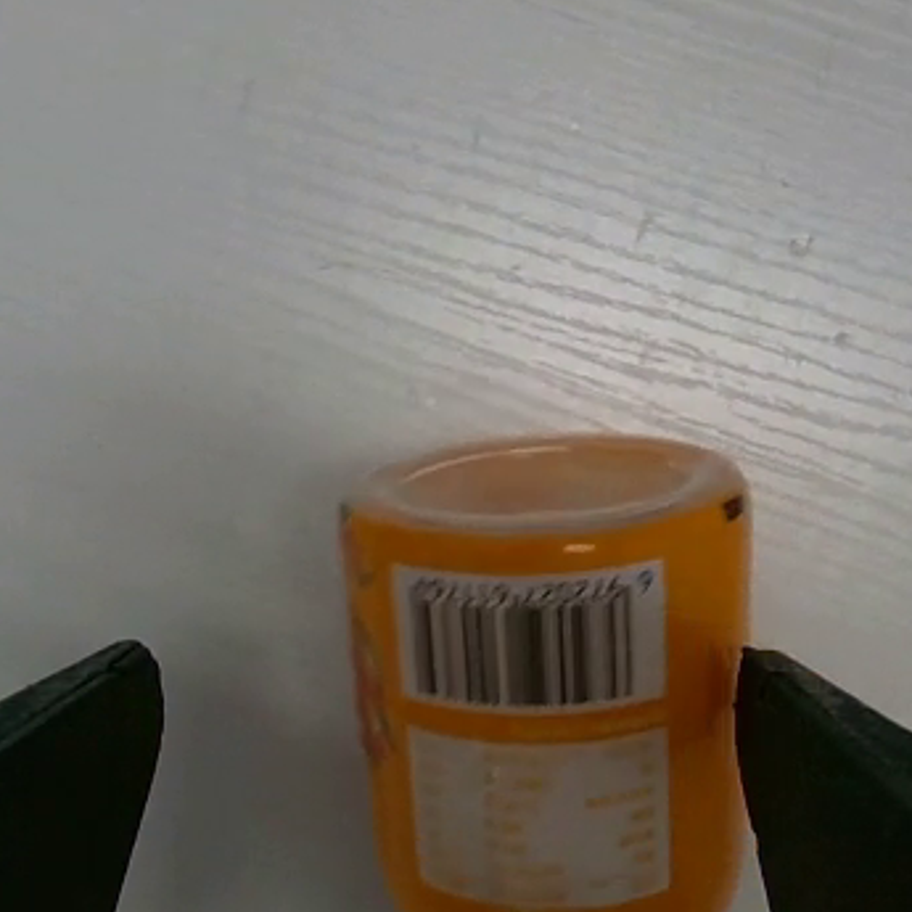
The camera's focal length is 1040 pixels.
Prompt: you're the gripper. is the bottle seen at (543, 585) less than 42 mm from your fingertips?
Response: Yes

